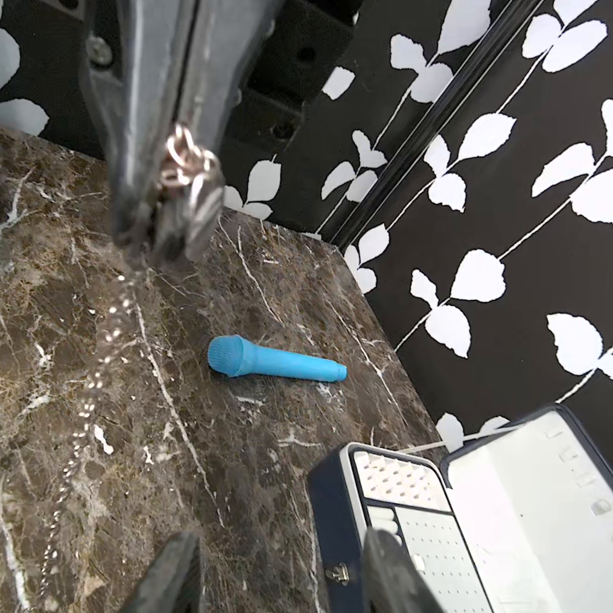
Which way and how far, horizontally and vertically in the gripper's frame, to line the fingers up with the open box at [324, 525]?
It's 2.0 inches to the right and 11.6 inches down in the gripper's frame.
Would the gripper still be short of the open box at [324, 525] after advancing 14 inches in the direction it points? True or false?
False
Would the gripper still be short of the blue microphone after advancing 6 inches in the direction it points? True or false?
True
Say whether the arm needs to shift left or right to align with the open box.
I'd say right.
